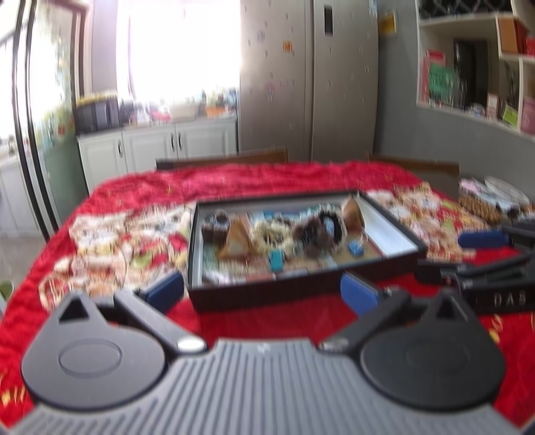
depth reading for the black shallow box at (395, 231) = 37.2cm
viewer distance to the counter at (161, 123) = 166.5cm
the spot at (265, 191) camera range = 55.9cm
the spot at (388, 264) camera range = 28.4cm
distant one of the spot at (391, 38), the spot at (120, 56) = The spot at (120, 56)
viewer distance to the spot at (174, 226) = 41.9cm
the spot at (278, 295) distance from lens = 26.5cm
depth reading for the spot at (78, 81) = 155.8cm
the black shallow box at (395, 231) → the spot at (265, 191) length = 29.5cm
